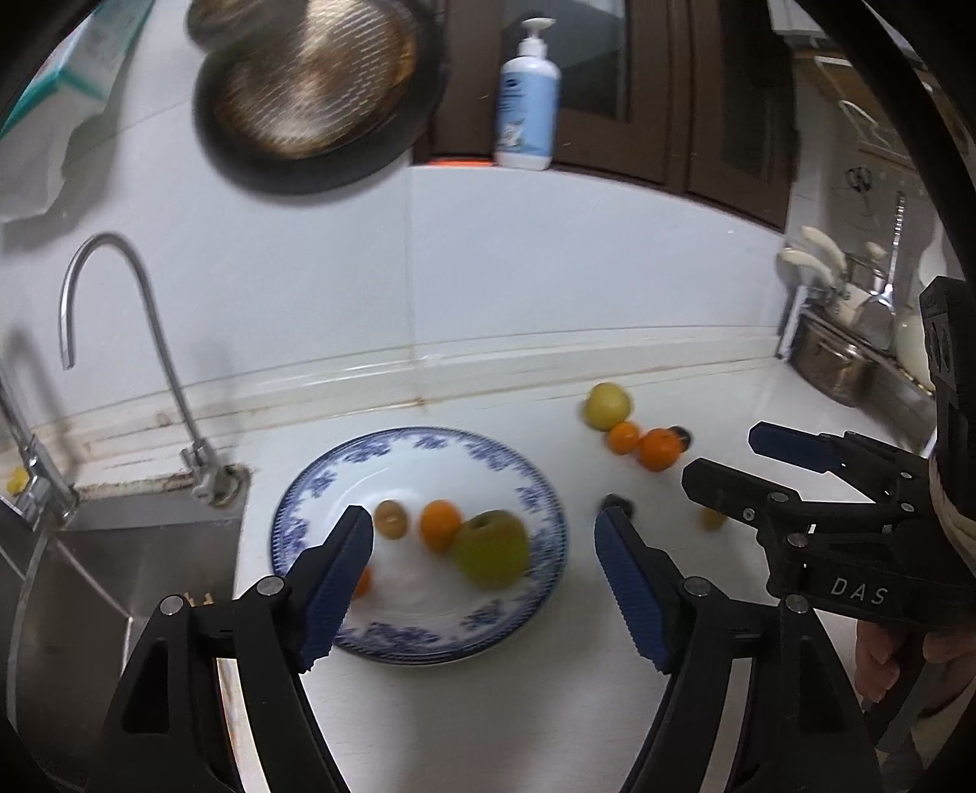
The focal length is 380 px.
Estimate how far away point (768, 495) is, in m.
0.10
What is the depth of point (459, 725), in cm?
15.1
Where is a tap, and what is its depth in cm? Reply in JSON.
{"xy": [215, 485], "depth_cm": 27.0}
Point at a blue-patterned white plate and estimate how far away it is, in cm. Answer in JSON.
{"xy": [421, 615], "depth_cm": 20.6}
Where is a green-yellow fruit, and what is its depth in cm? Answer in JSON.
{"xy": [489, 552], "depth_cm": 21.0}
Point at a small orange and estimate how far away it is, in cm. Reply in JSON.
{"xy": [438, 518], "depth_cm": 24.3}
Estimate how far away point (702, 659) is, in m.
0.05
